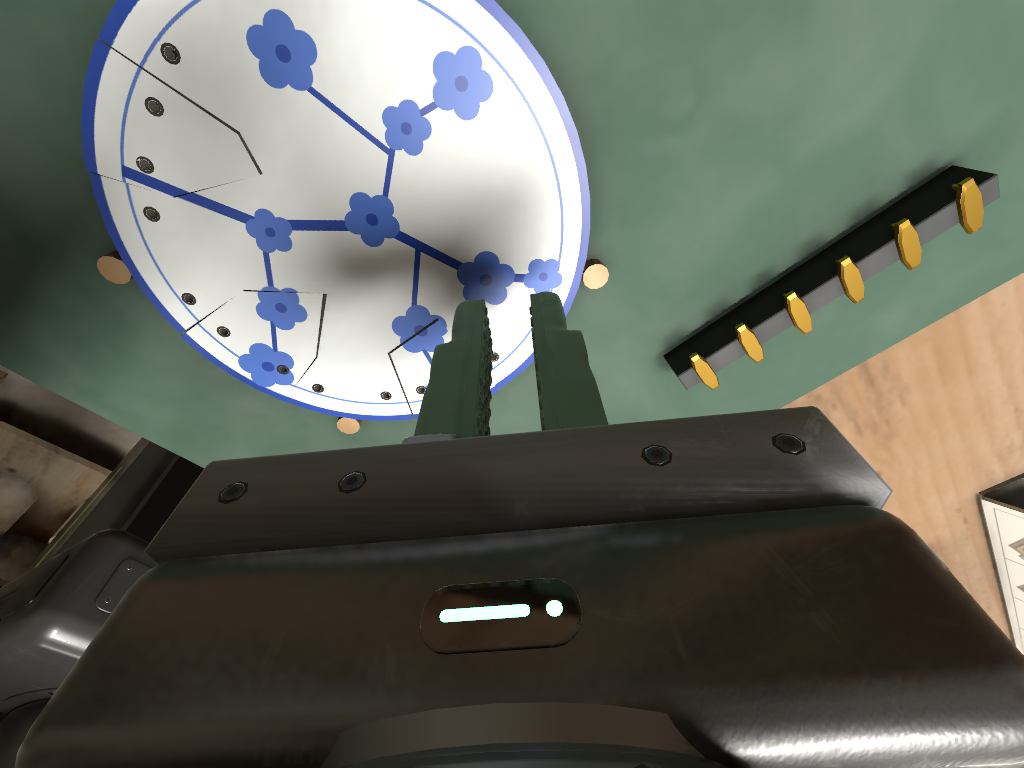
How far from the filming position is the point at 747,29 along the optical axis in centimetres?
15.7

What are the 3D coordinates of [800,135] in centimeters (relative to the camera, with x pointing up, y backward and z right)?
(10.1, -17.9, 11.7)

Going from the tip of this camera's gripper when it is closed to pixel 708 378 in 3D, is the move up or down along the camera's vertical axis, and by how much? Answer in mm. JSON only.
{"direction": "down", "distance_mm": 21}

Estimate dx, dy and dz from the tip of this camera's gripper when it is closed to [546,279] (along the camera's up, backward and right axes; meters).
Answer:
(0.023, -0.035, 0.016)

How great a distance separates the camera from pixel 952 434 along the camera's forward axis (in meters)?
0.314

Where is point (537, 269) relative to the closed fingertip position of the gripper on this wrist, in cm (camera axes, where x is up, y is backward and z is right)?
(2.7, -3.1, 1.2)

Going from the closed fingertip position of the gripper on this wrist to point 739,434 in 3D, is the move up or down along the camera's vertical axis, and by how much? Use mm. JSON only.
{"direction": "down", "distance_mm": 32}

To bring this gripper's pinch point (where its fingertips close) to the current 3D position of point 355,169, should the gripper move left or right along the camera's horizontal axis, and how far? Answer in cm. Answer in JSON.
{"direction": "left", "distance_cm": 5.8}

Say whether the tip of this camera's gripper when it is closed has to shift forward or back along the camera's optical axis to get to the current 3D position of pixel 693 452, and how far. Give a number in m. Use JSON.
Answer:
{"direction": "back", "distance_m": 0.091}

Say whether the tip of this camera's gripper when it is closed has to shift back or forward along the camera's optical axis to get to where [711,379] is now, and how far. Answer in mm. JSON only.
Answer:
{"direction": "forward", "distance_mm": 58}

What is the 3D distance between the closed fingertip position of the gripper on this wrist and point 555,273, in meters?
0.046

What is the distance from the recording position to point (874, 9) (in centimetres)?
15.7

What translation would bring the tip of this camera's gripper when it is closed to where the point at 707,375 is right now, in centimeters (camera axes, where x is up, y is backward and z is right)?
(-1.9, -5.6, 9.8)

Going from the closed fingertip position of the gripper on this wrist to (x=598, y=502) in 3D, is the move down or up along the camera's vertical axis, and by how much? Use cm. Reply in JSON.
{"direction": "down", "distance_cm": 4.1}

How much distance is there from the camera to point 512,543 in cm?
6.0

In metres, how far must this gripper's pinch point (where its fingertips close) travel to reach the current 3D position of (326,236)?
0.084

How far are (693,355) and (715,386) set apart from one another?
0.024m

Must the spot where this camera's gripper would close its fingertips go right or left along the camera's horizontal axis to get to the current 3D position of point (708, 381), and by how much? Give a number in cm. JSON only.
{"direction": "right", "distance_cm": 9.9}
